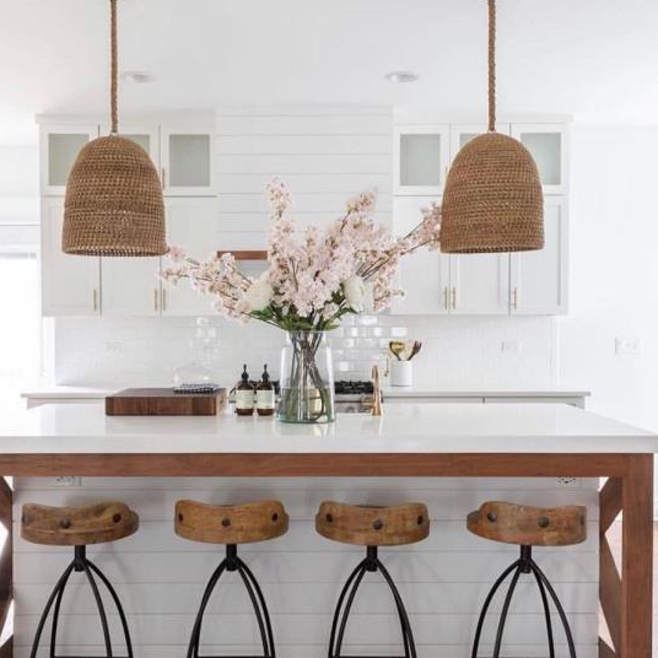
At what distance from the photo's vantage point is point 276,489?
2821mm

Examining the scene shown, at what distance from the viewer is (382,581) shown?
2.82m

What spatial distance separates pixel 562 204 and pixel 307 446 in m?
3.24

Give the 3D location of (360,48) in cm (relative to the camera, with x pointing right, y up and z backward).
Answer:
(16, 143, -385)

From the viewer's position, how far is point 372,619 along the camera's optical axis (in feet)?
9.27

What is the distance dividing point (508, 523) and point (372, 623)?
29.8 inches

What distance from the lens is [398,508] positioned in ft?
7.97

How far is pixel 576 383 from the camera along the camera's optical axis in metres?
5.41

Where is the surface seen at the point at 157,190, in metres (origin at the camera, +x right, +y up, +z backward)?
(-0.57, 0.46, -2.49)

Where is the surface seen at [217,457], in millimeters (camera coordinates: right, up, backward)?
(-376, -435, -2488)

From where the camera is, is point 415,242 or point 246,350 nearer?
point 415,242

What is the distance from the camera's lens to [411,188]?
4988 millimetres

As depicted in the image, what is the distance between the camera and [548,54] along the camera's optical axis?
394cm

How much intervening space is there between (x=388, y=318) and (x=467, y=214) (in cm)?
279

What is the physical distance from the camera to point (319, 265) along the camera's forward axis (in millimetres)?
2570

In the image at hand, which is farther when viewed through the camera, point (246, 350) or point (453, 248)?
point (246, 350)

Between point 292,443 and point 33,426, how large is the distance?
38.9 inches

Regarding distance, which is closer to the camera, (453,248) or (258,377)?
(453,248)

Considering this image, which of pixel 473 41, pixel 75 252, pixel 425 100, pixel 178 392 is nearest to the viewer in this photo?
pixel 75 252

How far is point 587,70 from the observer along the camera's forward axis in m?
4.21

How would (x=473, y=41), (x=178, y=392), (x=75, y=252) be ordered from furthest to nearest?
(x=473, y=41)
(x=178, y=392)
(x=75, y=252)

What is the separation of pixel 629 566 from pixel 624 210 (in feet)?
11.4

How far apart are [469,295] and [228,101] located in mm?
2004
